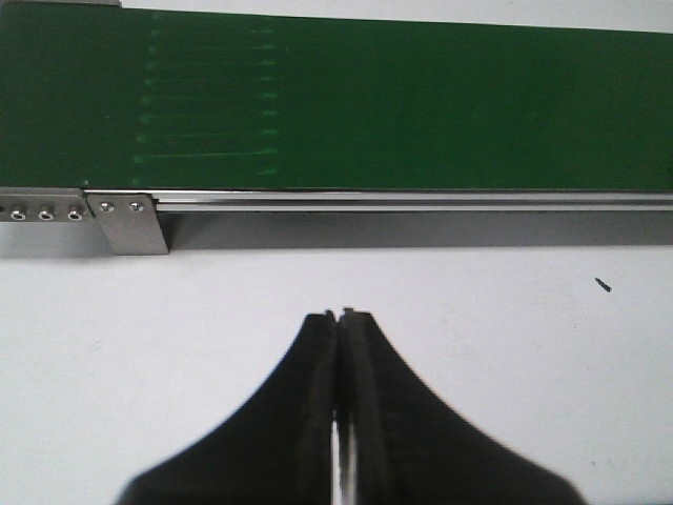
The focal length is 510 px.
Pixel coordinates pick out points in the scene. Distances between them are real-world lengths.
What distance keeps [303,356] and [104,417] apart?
0.241 m

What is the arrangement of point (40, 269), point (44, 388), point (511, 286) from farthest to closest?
point (511, 286)
point (40, 269)
point (44, 388)

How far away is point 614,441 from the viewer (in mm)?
315

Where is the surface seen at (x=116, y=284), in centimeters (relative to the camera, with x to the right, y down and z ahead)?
(-13.9, 3.5, 32.7)

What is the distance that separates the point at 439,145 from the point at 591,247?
15.4cm

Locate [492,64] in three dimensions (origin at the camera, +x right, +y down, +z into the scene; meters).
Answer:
(0.110, -0.116, 0.367)

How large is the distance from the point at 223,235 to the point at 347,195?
0.103 metres

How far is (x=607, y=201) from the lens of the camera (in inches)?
12.86

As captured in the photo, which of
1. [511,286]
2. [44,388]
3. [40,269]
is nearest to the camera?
[44,388]

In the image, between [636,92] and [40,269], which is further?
[636,92]

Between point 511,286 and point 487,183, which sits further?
point 511,286

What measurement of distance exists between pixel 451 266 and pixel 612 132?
138 mm

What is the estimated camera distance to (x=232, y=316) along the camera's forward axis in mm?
326

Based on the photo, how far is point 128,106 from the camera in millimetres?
312

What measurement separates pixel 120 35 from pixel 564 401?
0.368m

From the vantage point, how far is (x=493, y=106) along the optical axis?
34.7 centimetres

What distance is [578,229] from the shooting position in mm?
393

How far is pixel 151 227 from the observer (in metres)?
0.310

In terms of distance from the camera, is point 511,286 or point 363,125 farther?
point 511,286

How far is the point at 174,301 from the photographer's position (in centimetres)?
32.6

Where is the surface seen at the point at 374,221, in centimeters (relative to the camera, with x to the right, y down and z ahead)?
(2.7, -0.6, 37.5)

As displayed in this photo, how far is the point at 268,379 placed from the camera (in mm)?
87

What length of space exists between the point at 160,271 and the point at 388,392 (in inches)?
11.14
